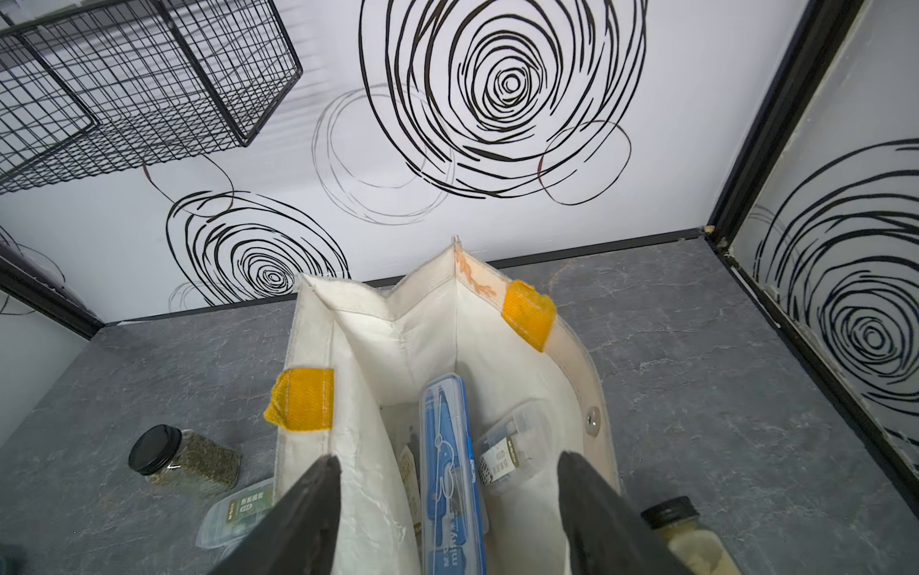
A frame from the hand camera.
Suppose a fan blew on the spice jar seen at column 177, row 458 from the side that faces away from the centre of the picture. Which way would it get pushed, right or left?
right

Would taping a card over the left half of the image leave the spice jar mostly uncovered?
no

